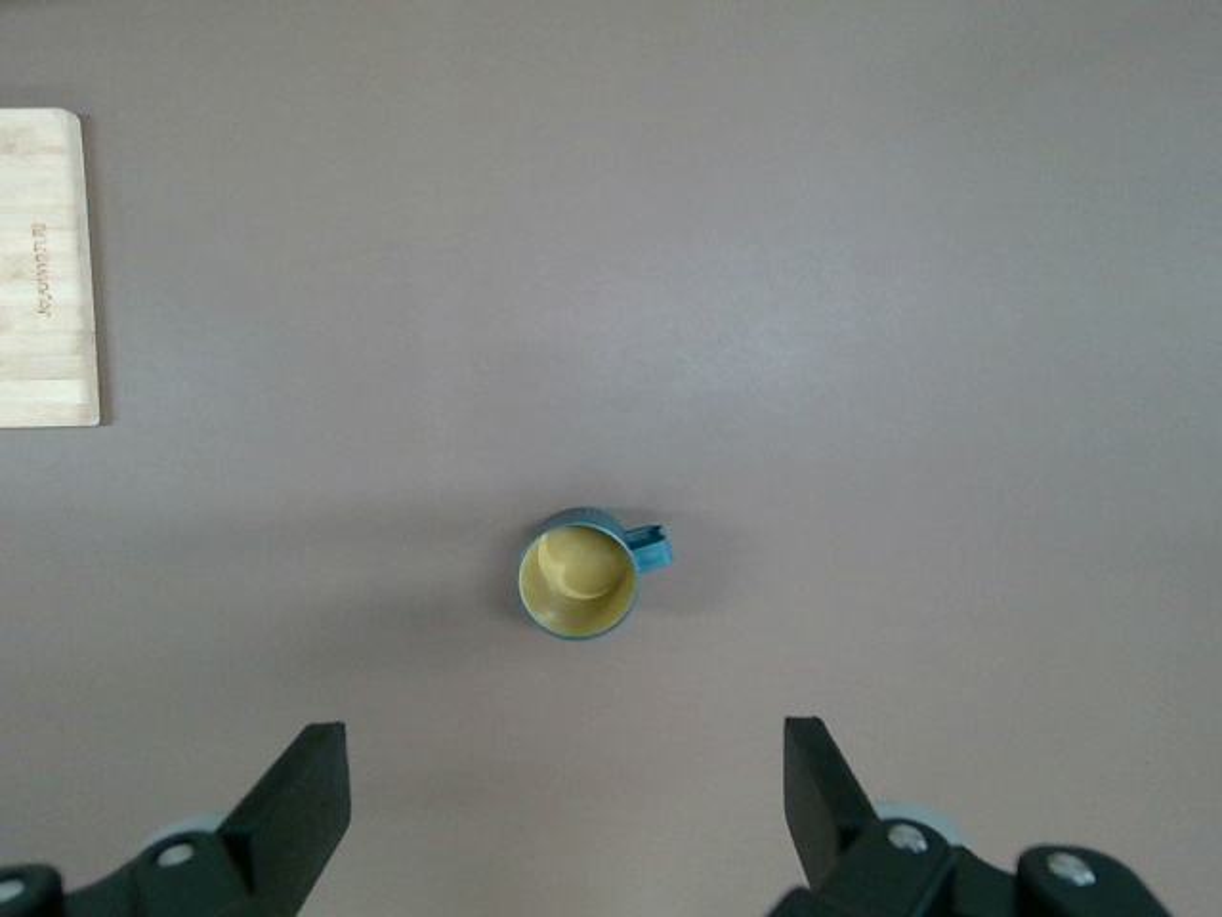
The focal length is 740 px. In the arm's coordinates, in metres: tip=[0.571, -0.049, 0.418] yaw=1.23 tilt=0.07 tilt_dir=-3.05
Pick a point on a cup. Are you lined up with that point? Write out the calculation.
Cup: at (575, 577)
Going straight down, the gripper lands at: (612, 506)
Error right in the image ≈ -0.029 m
Error up in the image ≈ -0.055 m
Image right, in the arm's axes = (cos(yaw), sin(yaw)) = (cos(1.23), sin(1.23)) = (0.334, 0.942)
Image up, in the arm's axes = (-sin(yaw), cos(yaw)) = (-0.942, 0.334)
Move = error right · image right + error up · image up = -0.029 · (0.334, 0.942) + (-0.055) · (-0.942, 0.334) = (0.042, -0.046) m
Target = tip + move = (0.571, -0.049) + (0.042, -0.046) = (0.613, -0.095) m
Length of the move = √(0.042² + (-0.046)²) = 0.062 m
Lined up (within 0.02 m)? 0.062 ≥ 0.02, so no
